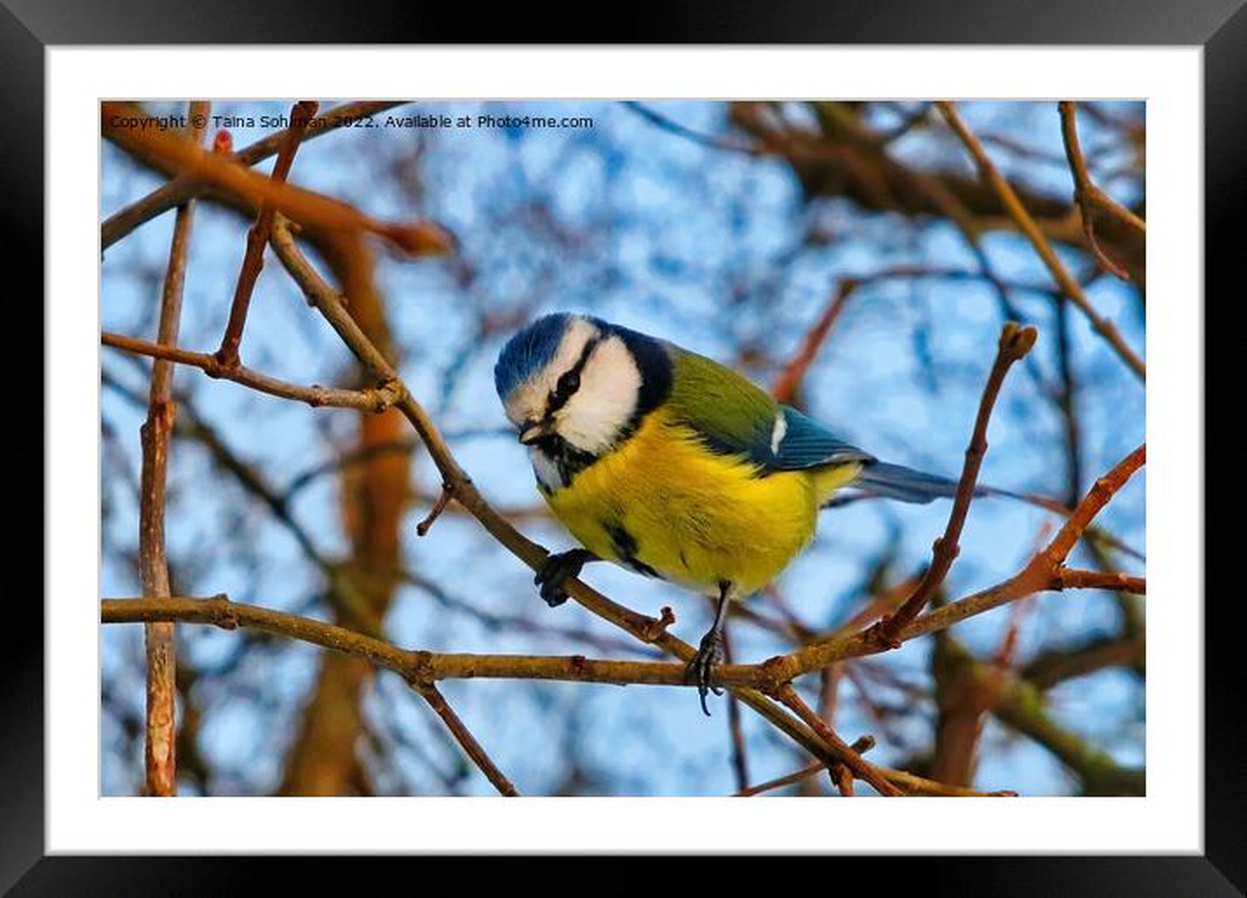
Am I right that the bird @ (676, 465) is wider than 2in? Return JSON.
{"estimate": true}
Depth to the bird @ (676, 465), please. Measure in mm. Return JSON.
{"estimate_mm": 429}
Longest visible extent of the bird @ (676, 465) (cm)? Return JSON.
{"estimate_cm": 10.5}
